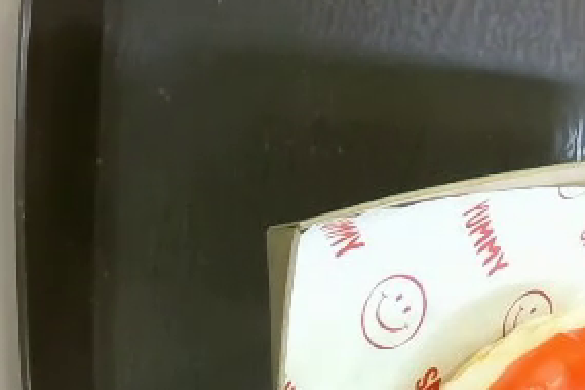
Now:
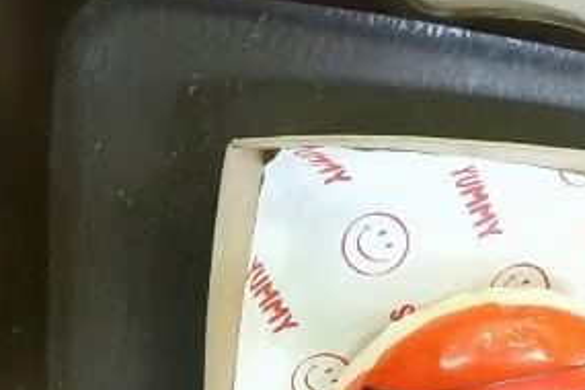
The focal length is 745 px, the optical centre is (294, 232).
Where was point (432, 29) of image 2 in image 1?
out of view
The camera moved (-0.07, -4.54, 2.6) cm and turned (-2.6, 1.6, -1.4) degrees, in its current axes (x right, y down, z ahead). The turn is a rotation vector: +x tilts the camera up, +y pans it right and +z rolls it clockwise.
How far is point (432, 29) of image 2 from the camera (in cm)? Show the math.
Same point in image 1: out of view, so can't triangulate
Estimated depth ≈ 19.0 cm
